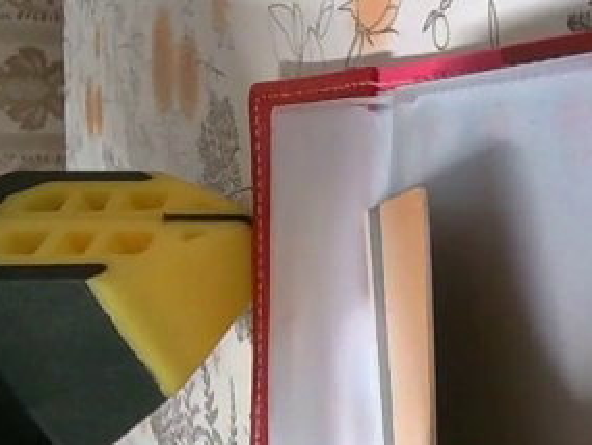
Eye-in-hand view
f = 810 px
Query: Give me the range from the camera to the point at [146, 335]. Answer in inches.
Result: 7.2
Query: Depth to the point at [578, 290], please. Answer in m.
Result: 0.082
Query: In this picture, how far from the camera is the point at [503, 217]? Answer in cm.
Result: 9.4
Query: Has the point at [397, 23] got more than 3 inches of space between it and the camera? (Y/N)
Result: Y
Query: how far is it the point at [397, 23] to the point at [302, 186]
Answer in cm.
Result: 3.9
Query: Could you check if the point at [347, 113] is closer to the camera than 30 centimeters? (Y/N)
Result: Y
